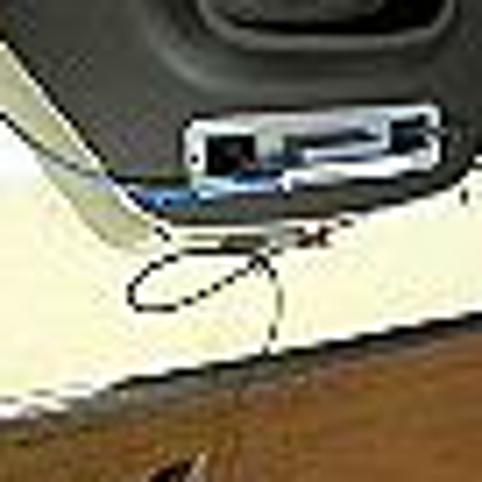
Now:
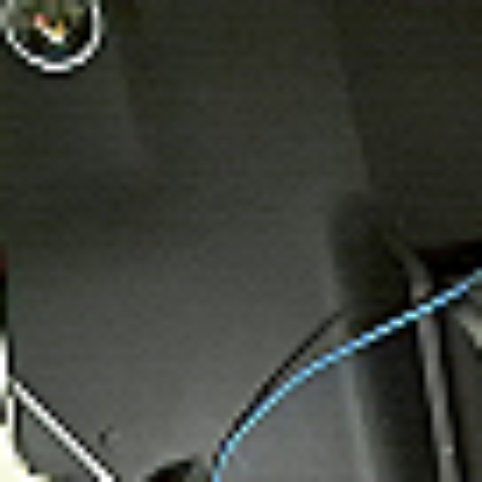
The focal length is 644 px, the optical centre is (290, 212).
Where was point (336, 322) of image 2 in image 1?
out of view
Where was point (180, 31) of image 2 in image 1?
out of view
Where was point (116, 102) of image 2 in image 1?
out of view
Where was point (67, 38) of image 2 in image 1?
out of view
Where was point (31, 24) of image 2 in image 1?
out of view
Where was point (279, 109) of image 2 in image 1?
out of view
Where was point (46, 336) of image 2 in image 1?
out of view
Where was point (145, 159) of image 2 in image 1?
out of view
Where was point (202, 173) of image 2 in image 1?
out of view
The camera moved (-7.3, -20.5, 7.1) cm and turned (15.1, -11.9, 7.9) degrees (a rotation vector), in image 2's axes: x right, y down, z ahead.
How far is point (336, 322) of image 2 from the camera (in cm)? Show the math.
Same point in image 1: out of view, so can't triangulate
Depth by eye ≈ 37.9 cm
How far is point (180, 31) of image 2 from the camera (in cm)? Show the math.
Same point in image 1: out of view, so can't triangulate
Depth by eye ≈ 38.7 cm
